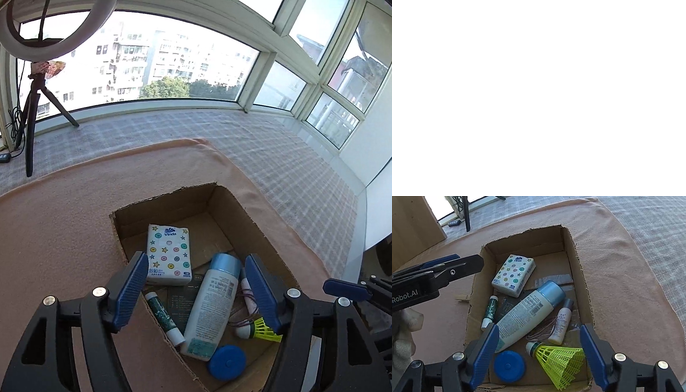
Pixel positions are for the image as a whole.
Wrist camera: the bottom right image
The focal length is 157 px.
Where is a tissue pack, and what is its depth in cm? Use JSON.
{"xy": [513, 276], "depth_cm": 26.7}
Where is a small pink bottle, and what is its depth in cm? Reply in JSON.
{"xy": [561, 321], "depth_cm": 21.7}
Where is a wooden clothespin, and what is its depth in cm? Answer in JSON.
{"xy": [461, 297], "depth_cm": 30.8}
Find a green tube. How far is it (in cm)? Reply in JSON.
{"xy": [490, 310], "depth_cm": 25.8}
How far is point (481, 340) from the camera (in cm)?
9.2
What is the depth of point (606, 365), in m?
0.067
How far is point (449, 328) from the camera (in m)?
0.289
